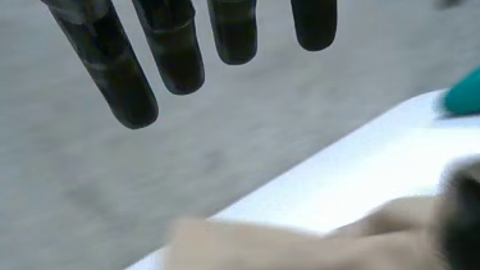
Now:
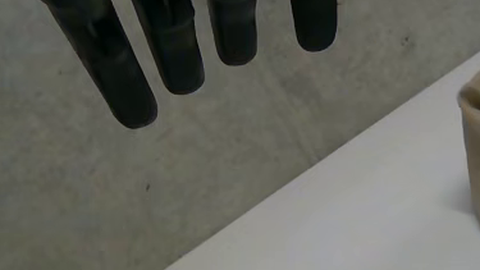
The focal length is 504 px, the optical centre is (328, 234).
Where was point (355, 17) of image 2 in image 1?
[155, 131]
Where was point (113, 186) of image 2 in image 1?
out of view
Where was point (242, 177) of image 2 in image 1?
out of view
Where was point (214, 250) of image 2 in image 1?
out of view
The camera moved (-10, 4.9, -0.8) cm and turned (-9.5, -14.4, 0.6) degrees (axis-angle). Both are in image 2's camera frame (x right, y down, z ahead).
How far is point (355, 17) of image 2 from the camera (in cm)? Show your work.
In image 1: (155, 131)
Lens distortion: small
Without the rotation = (155, 131) rotated by (9.5, 14.4, -0.6) degrees = (282, 49)
Parallax in x = 282 - 355 = -73 px
Pixels from centre = 282 - 328 = -46 px
Depth = (focal length × move right - pixels from centre × move ahead) / parallax = (504 × (-10) - (-46) × (-0.8)) / (-73) = (-5040 - 36.8) / (-73) = -5076.8 / (-73) = 69.5 cm
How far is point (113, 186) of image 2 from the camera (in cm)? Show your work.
In image 1: out of view, so can't triangulate
Depth by eye ≈ 61.3 cm
